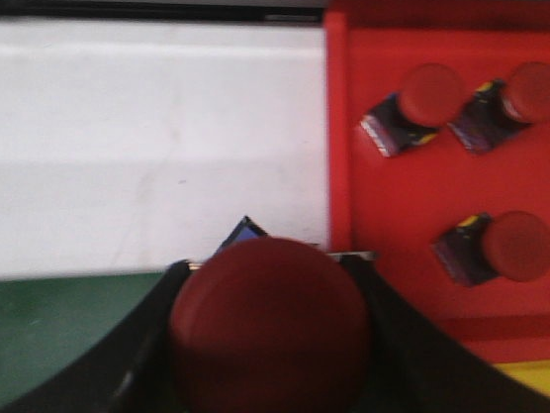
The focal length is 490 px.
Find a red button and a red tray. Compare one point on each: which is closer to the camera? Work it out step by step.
Red button: pixel (518, 242), depth ~ 26.2 cm
Red tray: pixel (396, 204), depth ~ 33.8 cm
Comparison: 26.2 < 33.8
Answer: red button
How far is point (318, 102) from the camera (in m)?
0.354
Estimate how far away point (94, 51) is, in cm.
34.7
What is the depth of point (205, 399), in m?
0.078
